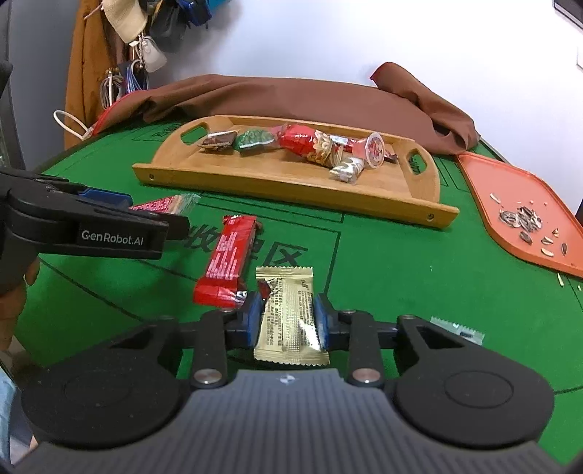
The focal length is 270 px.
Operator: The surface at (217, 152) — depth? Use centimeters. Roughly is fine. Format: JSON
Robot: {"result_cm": 37}
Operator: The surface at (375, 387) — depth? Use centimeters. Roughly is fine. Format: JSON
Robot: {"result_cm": 5}
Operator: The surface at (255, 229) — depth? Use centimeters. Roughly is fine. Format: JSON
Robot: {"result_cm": 23}
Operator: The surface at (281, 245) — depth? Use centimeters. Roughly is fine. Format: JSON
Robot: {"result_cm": 23}
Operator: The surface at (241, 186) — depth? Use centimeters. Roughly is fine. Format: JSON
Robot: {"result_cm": 28}
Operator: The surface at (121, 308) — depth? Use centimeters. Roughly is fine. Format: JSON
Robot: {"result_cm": 16}
